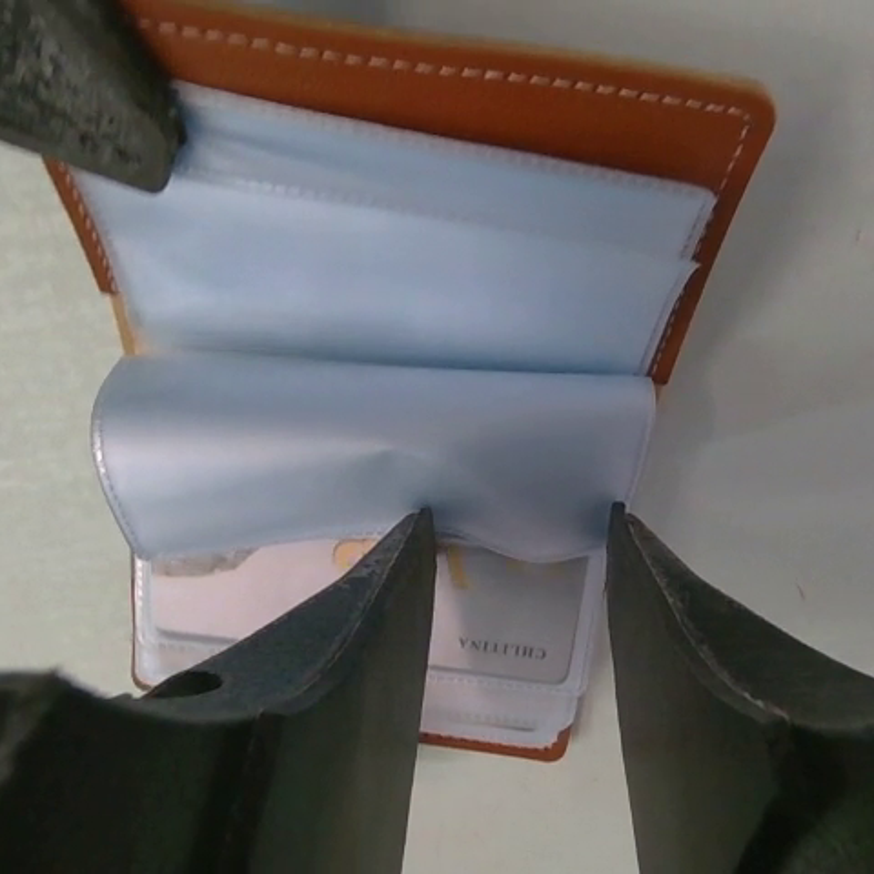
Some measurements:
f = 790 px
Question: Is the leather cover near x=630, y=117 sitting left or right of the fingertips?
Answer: Right

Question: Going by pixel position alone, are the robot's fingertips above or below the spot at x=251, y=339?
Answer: Below

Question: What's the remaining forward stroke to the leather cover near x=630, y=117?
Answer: About 18 mm

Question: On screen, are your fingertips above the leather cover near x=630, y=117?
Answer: No

